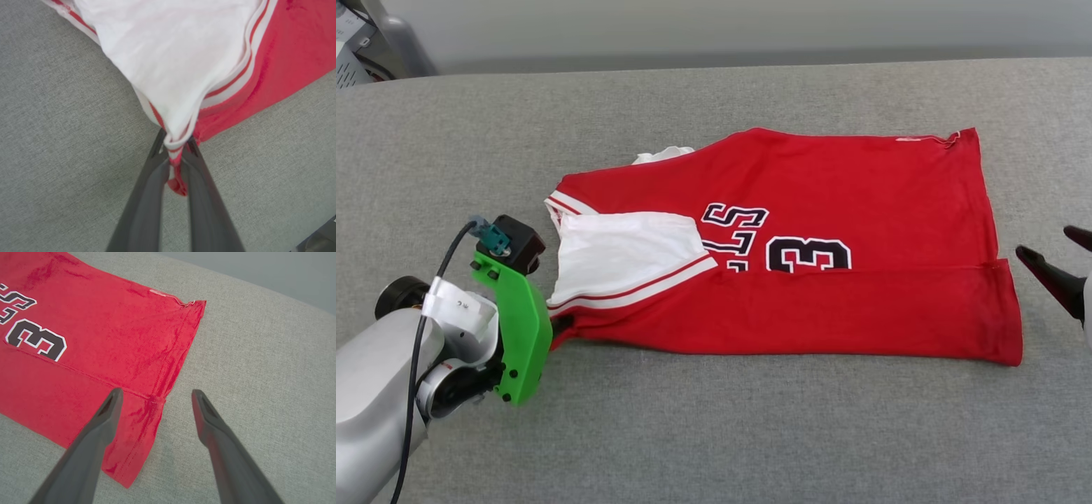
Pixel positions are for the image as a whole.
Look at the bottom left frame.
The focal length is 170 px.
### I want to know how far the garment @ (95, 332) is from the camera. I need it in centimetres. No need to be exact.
Approximately 22 cm.

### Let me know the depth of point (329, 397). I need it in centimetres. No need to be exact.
25 cm, roughly.

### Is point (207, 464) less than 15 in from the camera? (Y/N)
Y

